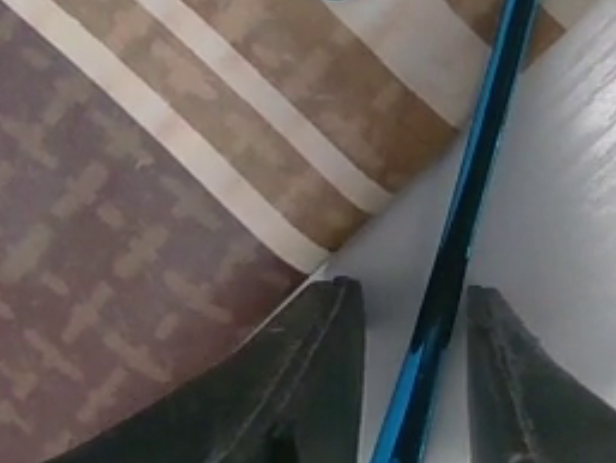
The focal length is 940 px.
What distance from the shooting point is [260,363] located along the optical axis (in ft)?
0.34

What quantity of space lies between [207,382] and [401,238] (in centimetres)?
5.4

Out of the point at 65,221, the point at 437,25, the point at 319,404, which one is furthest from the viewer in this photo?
the point at 65,221

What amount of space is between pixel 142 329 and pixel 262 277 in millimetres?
22

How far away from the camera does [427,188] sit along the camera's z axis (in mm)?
141

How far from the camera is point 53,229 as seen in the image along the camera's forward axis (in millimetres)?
152

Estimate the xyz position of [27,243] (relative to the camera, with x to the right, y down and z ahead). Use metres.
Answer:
(-0.043, 0.002, 0.154)

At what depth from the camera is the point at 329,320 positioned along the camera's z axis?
0.12 meters

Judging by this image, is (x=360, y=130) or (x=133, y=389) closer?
(x=360, y=130)

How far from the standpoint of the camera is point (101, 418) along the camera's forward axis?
164 mm

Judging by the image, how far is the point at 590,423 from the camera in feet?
0.28

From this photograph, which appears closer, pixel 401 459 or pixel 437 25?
pixel 437 25

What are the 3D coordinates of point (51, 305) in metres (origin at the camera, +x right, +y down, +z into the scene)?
(-0.040, 0.012, 0.158)

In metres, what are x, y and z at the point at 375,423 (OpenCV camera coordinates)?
(0.012, 0.032, 0.161)

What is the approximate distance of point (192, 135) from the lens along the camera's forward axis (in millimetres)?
142

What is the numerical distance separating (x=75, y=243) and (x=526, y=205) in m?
0.07

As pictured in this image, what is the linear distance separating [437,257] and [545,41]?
0.04 meters

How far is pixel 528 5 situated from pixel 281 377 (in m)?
0.06

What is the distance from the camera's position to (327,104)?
0.14m

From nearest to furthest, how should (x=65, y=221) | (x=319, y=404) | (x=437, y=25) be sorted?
(x=319, y=404) < (x=437, y=25) < (x=65, y=221)

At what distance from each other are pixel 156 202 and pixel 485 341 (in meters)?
0.06

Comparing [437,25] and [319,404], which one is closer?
[319,404]

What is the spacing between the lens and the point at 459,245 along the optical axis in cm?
14.3
